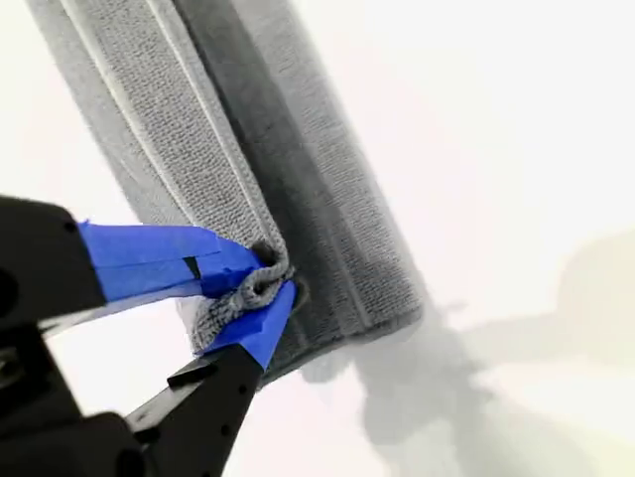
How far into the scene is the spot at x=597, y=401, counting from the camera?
16.3 cm.

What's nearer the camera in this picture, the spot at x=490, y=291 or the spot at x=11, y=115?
The spot at x=490, y=291.

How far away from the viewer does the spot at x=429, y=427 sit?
18.4 cm.

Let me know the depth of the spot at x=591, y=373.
16.4 cm.

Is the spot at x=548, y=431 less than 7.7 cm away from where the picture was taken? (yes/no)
No.

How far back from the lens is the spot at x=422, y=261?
18.0 cm.

